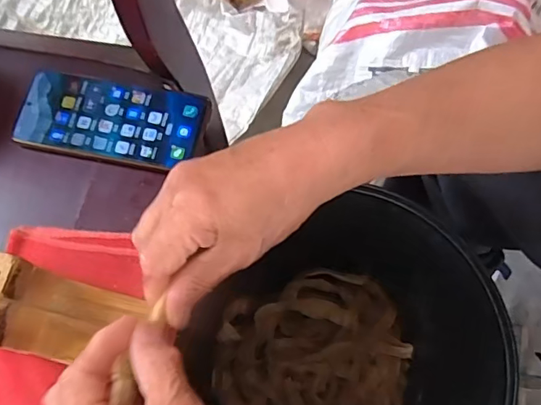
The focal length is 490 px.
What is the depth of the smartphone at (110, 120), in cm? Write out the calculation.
Opposite edges: (21, 106), (201, 136)
Real size across the line of sight ≈ 16.0 cm
Apparent size = √((201 - 21)² + (136 - 106)²) = 182 px
Distance = focal length × real size / apparent size = 490 × 16.0 / 182 = 43.1 cm
